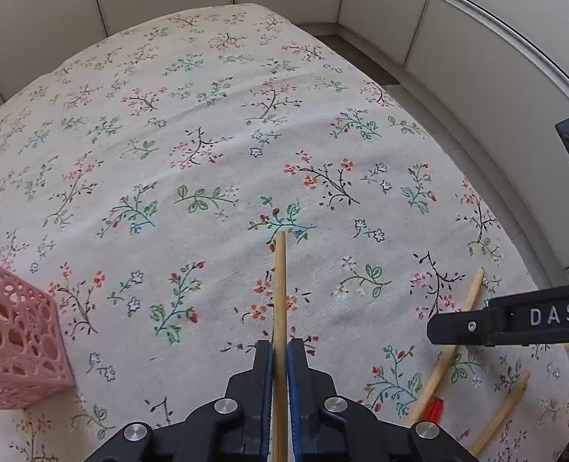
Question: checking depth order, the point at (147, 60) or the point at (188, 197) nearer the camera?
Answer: The point at (188, 197) is closest.

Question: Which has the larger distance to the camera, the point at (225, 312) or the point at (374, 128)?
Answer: The point at (374, 128) is further.

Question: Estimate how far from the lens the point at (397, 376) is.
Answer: That's 15.8 centimeters.

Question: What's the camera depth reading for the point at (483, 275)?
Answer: 19.5 centimeters or so.

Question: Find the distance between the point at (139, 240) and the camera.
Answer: Maybe 19.0 centimeters.

